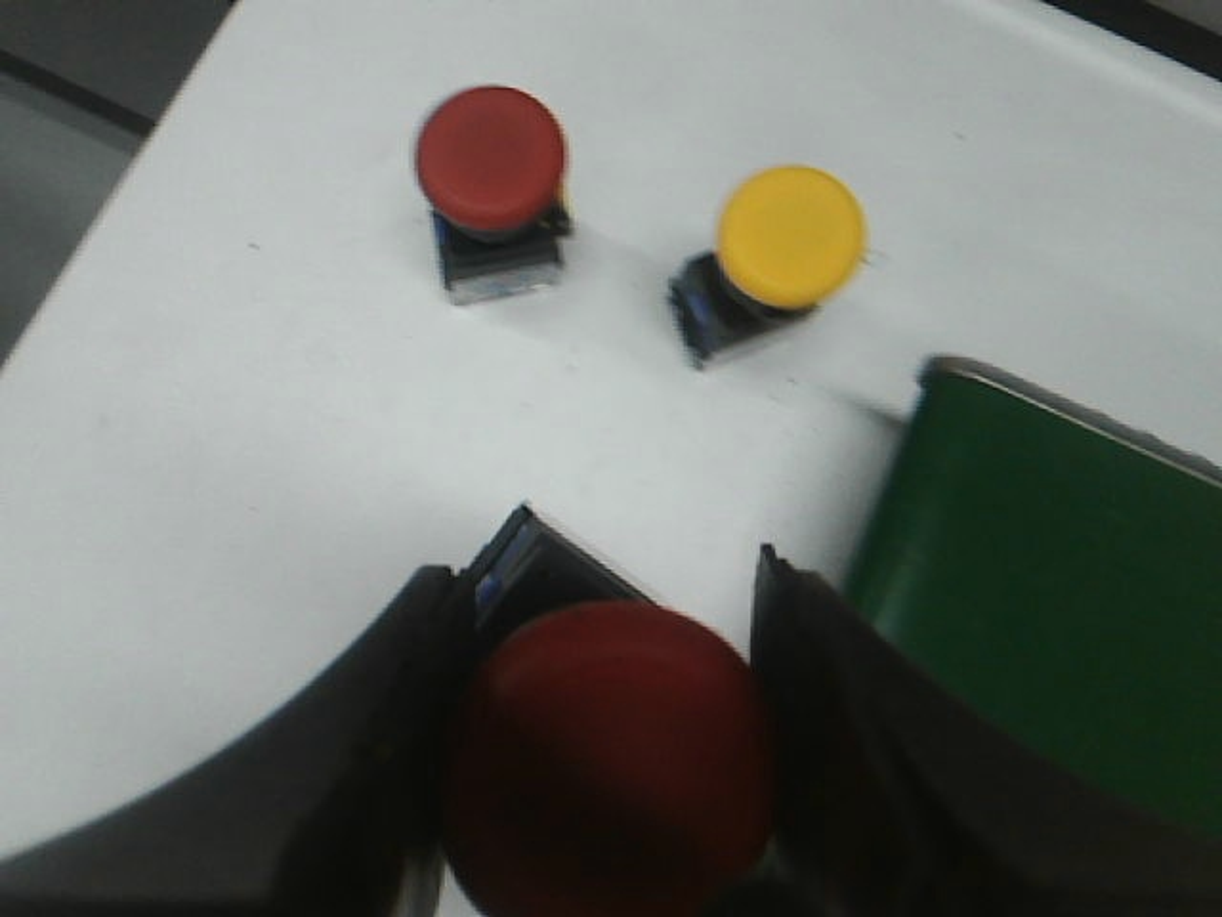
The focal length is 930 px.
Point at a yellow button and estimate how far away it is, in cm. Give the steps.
Position in the image: (791, 234)
Opposite edges: (726, 204), (854, 268)
Size in the image = sqrt((854 - 726)^2 + (268 - 204)^2) = 143 px
Actual size: about 3.6 cm
Distance from the camera = focal length * actual size / size in the image = 930 * 3.6 / 143 = 23.4 cm
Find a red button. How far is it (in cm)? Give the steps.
Position in the image: (489, 148)
Opposite edges: (417, 159), (564, 159)
Size in the image = 564 - 417 = 147 px
Actual size: about 3.6 cm
Distance from the camera = focal length * actual size / size in the image = 930 * 3.6 / 147 = 22.8 cm
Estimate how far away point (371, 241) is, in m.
0.303
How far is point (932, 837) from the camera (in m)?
0.071
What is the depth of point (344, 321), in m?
0.297
